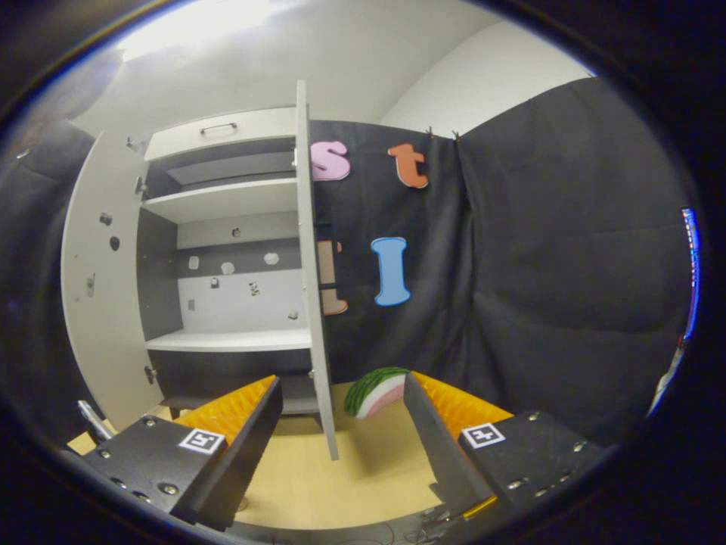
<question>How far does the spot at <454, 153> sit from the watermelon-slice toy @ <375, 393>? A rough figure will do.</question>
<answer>135 centimetres.</answer>
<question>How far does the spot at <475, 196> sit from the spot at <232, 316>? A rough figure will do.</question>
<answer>124 centimetres.</answer>
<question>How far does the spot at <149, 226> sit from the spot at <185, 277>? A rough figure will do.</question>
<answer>27 centimetres.</answer>
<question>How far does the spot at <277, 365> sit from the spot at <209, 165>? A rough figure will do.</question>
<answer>88 centimetres.</answer>
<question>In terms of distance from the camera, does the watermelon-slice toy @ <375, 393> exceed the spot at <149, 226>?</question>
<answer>Yes.</answer>
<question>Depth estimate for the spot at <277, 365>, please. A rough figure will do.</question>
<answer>86 centimetres.</answer>
